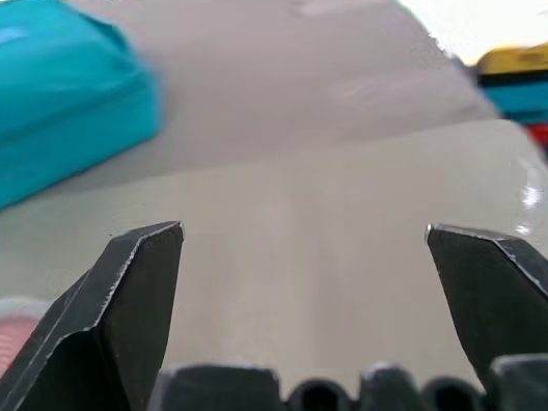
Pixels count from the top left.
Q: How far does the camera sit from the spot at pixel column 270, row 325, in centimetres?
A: Approximately 19.1cm.
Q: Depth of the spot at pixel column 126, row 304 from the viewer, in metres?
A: Approximately 0.065m.
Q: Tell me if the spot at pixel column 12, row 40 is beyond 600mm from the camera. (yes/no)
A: No.
